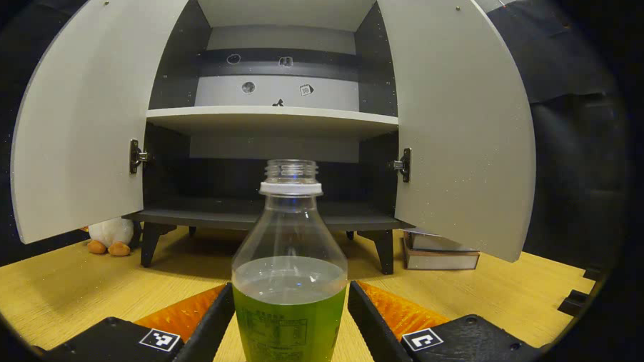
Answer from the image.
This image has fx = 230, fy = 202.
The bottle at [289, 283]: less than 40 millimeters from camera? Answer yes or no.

no

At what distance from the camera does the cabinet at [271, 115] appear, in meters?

0.353

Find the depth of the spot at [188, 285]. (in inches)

12.0

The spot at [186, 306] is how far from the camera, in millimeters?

92

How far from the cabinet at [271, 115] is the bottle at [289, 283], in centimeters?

31.5

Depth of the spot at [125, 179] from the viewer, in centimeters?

24.5

